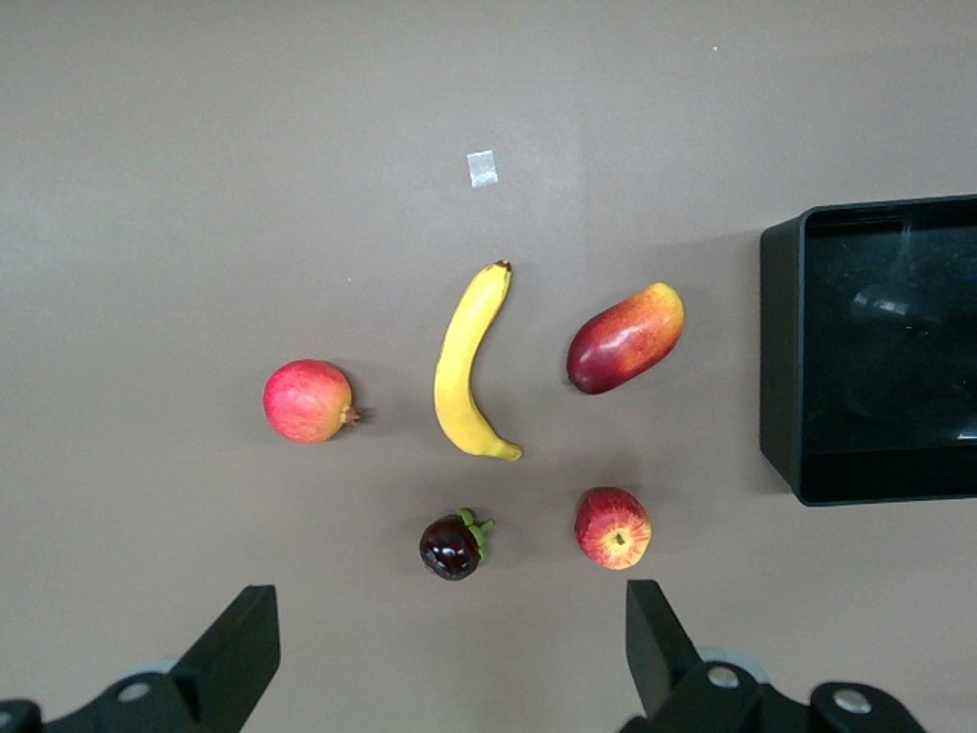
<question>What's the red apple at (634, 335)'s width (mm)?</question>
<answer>63</answer>
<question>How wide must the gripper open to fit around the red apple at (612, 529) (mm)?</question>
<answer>67</answer>
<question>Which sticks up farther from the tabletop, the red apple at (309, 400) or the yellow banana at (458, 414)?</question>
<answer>red apple</answer>
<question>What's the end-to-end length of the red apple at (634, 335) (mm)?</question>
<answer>114</answer>
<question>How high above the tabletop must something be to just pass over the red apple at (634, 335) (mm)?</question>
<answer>57</answer>
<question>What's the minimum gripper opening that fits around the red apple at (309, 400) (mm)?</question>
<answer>75</answer>
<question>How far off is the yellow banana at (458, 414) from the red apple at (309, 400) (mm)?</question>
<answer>134</answer>
